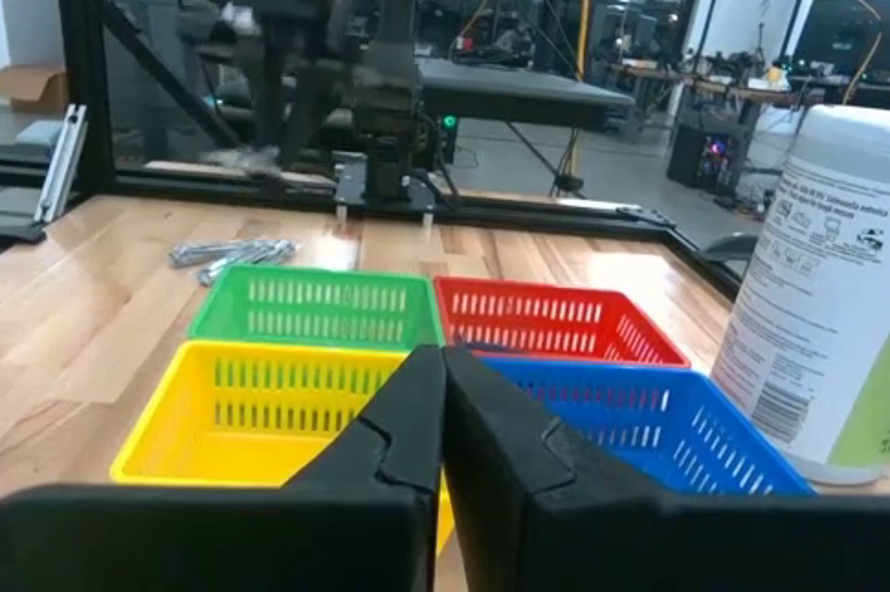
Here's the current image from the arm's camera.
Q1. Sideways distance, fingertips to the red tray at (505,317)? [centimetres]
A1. About 7.5 centimetres right, I think.

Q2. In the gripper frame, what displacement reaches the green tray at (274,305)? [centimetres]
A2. In the end effector's own frame, reaching the green tray at (274,305) takes a move of 10.0 centimetres left, 12.8 centimetres down and 31.1 centimetres forward.

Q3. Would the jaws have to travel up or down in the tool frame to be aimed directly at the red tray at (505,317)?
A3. In the gripper's frame, pointing straight at the red tray at (505,317) requires the gripper to move down.

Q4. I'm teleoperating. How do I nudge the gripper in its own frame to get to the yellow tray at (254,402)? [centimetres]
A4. Move the gripper 9.1 centimetres left, 13.8 centimetres down and 19.7 centimetres forward.

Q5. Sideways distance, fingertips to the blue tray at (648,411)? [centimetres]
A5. About 14.3 centimetres right, I think.

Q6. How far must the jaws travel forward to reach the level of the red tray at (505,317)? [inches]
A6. 12.6 inches.

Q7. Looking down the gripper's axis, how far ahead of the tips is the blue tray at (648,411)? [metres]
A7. 0.209 metres along the approach axis.

